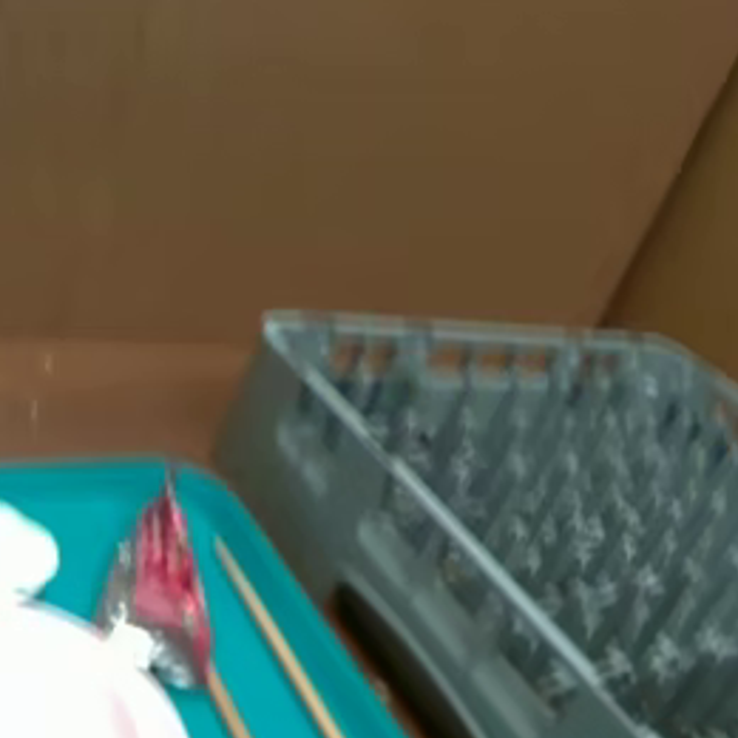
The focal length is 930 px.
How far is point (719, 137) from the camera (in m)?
1.056
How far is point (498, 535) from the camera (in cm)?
63.0
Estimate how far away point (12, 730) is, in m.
0.385
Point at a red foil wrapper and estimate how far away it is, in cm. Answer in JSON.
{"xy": [151, 611], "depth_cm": 44.2}
